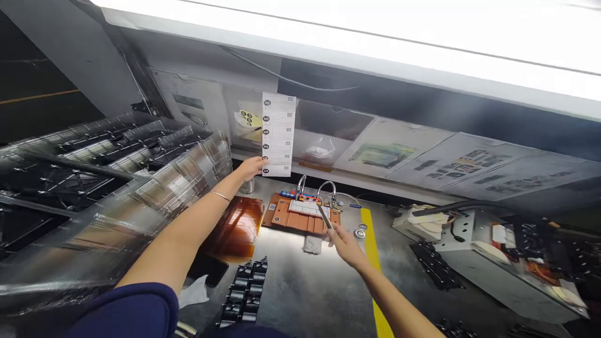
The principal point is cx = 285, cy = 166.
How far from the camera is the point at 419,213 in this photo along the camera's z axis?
672 mm

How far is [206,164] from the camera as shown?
1.341 ft

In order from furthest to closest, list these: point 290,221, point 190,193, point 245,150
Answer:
point 245,150 > point 290,221 > point 190,193

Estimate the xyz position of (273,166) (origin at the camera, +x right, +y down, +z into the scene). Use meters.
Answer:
(-0.037, 0.001, 0.469)

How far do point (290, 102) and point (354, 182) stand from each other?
543mm

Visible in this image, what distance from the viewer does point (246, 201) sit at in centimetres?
71.0

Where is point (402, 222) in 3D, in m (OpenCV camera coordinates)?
(0.536, 0.338, 0.670)

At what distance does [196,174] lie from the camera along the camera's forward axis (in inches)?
14.86

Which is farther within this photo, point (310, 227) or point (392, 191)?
point (392, 191)

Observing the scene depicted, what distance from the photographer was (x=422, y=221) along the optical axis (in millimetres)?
642

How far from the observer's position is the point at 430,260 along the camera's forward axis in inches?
23.51

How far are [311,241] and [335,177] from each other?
36.2cm

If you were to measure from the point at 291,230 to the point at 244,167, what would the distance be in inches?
16.24

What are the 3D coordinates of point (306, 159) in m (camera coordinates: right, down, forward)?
(0.088, -0.038, 0.600)

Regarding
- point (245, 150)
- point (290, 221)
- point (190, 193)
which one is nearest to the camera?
point (190, 193)

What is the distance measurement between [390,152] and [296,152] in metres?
0.316

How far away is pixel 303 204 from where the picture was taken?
61.5 cm

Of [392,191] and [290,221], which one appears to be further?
[392,191]

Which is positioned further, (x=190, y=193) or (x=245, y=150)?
(x=245, y=150)

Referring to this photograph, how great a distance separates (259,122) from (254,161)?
0.170 meters

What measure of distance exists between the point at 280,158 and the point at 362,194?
2.048 feet

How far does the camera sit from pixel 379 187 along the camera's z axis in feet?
2.295

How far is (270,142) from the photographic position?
0.442 meters
